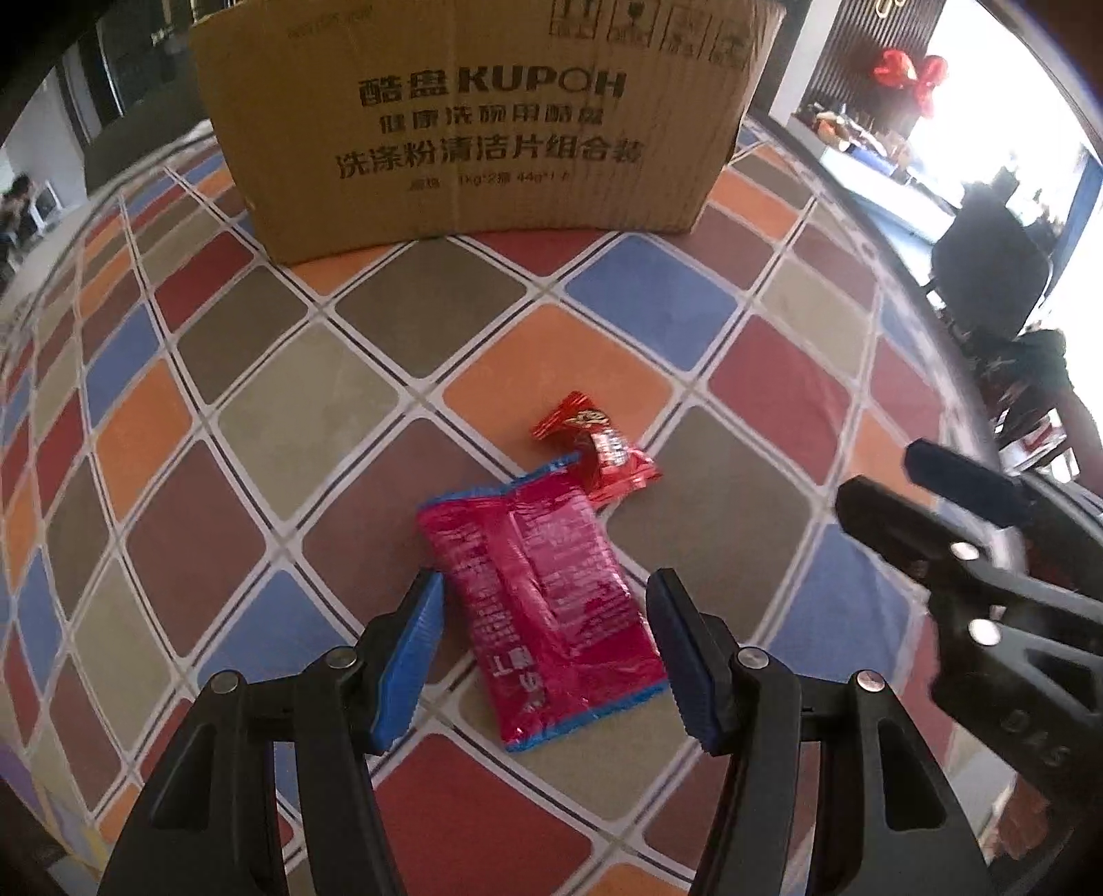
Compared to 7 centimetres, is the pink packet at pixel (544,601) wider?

no

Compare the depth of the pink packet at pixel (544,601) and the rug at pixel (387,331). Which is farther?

Farther: the rug

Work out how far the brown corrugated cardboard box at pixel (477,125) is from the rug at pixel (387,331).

9.6 centimetres or so.

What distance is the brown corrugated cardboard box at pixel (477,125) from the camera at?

The brown corrugated cardboard box at pixel (477,125) sits about 12.7 centimetres away.

